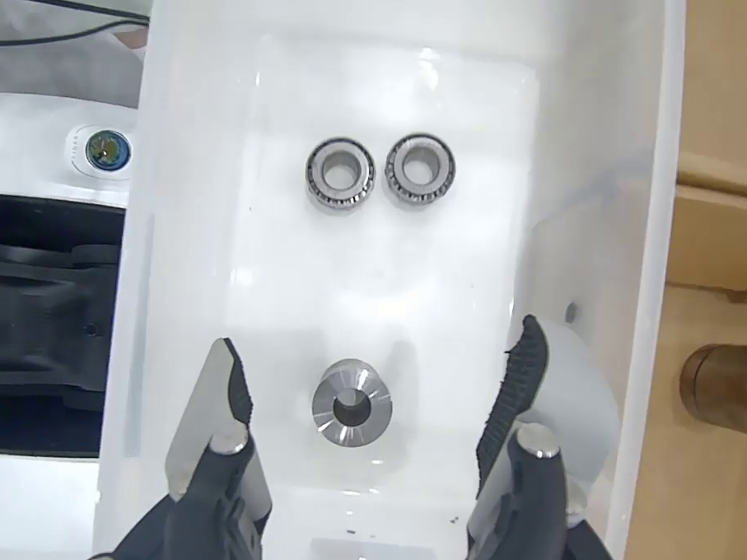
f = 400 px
Any idea how wide the silver bushing at pixel 341,172 is? (in cm) Reply in plain English.
Around 3.7 cm across.
How far into the scene is the silver bushing at pixel 341,172, counting from the camera? (in cm) Reply in plain English.
Roughly 21.9 cm from the viewpoint.
